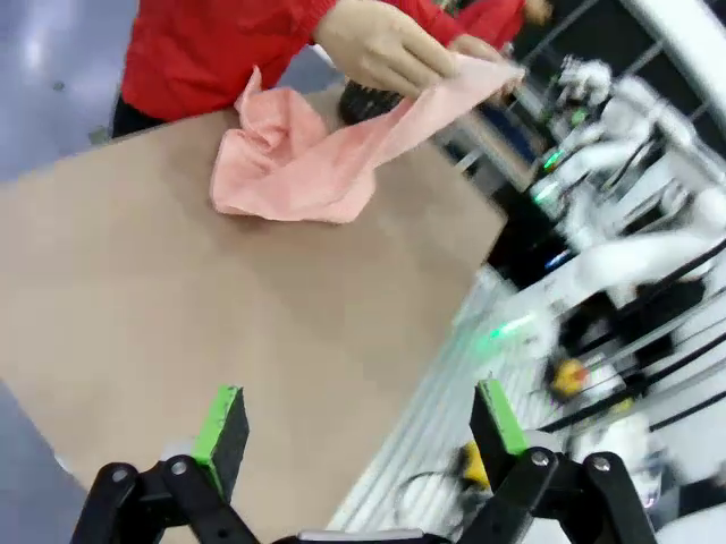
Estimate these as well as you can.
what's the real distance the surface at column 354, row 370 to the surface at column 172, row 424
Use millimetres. 269 millimetres
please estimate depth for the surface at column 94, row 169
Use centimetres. 49.2 centimetres
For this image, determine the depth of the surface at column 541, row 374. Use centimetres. 108.2 centimetres
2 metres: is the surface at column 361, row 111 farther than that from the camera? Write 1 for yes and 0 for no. 0
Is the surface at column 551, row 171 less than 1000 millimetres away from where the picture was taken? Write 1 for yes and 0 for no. 0
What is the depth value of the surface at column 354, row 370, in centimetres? 58.3 centimetres
